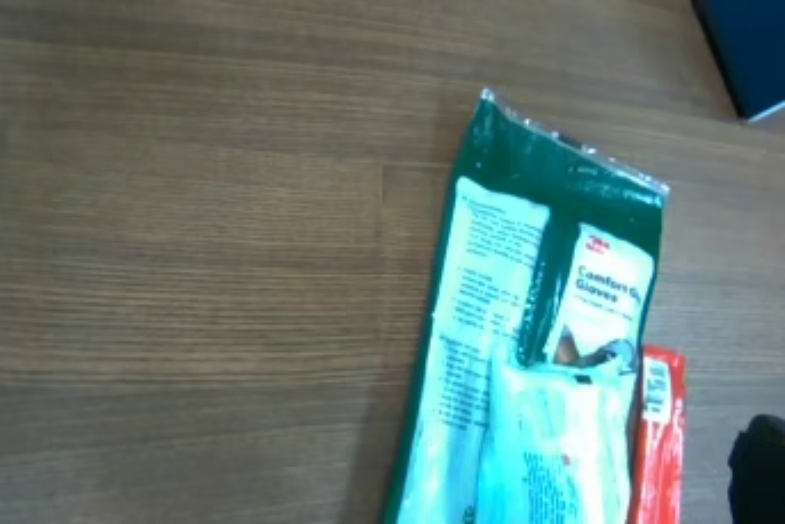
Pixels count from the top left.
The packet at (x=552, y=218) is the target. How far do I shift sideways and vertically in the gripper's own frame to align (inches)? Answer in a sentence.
The alignment correction needed for the packet at (x=552, y=218) in gripper coordinates is 4.0 in right and 3.9 in down.
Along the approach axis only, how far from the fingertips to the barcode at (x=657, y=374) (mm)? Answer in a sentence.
Measured along the approach axis, the fingertips are short of the barcode at (x=657, y=374) by 243 mm.
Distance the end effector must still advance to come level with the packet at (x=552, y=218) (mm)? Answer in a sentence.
Ignoring sideways offset, the packet at (x=552, y=218) is ahead of the fingertips along the gripper's axis by 259 mm.
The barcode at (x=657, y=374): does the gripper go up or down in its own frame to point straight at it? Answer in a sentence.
In the gripper's frame, the vertical direction toward the barcode at (x=657, y=374) is down.
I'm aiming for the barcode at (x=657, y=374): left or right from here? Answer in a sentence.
For alignment with the barcode at (x=657, y=374), the direction of travel is right.
